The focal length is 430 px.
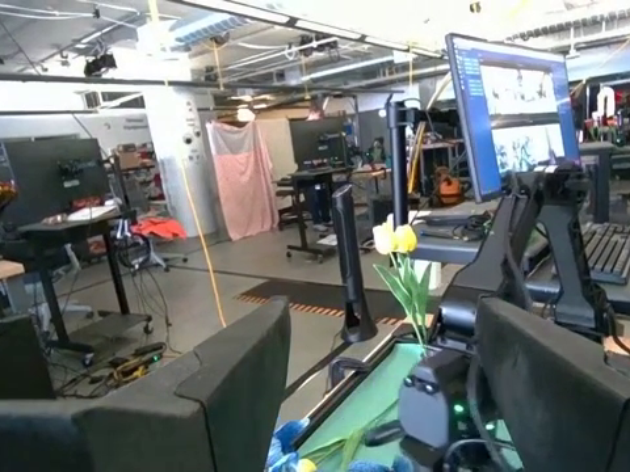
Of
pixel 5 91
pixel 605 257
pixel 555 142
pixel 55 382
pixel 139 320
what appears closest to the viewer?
pixel 605 257

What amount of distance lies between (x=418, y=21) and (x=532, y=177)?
5410mm

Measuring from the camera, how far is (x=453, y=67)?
100.0cm

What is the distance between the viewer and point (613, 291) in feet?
2.88

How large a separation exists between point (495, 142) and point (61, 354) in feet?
10.64

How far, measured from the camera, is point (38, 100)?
18.577ft

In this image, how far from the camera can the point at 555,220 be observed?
22.72 inches

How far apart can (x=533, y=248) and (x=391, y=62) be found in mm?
5299

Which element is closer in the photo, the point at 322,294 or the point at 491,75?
the point at 491,75

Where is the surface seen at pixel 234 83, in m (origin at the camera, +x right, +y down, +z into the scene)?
(-1.125, -2.154, 6.093)

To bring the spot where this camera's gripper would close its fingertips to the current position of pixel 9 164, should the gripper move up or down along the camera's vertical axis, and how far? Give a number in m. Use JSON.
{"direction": "up", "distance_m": 0.468}

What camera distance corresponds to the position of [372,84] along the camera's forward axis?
5.74m

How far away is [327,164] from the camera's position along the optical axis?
453.9 cm

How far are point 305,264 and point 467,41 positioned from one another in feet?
12.31

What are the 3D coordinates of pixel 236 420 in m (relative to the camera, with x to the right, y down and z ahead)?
(-0.013, 0.030, 0.069)

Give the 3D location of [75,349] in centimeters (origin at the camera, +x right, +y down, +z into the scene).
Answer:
(-168.2, 80.1, 310.2)

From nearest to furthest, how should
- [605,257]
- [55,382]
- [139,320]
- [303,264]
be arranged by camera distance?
[605,257] → [55,382] → [139,320] → [303,264]

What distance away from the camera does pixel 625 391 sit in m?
0.06

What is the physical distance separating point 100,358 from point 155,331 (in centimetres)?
45.6

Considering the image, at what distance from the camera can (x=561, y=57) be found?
1.39m

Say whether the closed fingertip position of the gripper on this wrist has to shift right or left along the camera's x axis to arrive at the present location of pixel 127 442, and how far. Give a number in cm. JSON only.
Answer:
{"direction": "left", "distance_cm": 3.6}

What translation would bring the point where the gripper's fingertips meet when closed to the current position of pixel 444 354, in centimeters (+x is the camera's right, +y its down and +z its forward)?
(11.1, 9.9, 30.7)

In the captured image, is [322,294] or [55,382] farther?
[322,294]

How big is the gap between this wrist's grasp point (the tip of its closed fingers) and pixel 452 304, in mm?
360

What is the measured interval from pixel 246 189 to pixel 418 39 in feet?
10.03

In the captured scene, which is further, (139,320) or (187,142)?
(187,142)

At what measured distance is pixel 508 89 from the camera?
1.14 meters
